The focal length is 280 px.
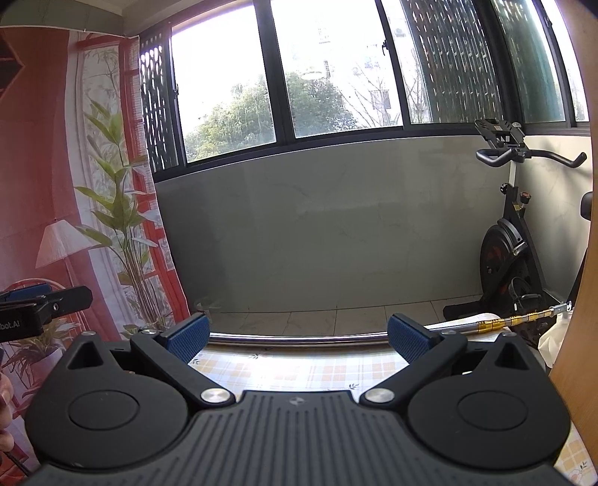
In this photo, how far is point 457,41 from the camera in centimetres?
121.8

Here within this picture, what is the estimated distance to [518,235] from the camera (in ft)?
3.039

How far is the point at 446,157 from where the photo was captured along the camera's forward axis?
1.327 metres

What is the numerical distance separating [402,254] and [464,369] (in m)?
1.570

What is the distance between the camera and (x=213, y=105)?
66.09 inches

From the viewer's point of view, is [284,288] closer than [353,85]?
No

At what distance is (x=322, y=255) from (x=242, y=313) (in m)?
0.711

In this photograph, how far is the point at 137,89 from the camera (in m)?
0.943

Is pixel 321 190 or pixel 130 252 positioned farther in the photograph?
pixel 321 190

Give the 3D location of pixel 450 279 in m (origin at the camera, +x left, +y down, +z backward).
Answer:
(-0.935, 0.198, -1.511)

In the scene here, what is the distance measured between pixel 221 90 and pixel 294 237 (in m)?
1.118

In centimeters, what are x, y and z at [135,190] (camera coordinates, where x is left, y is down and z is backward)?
(65.8, -23.0, -98.9)

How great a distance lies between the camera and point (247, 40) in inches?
58.21

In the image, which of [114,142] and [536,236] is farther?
[536,236]

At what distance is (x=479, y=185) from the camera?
131.8cm

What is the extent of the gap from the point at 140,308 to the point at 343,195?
1.166 meters

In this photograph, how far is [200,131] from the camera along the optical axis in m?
1.750

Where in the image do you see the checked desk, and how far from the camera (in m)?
(299, 370), 0.578 m
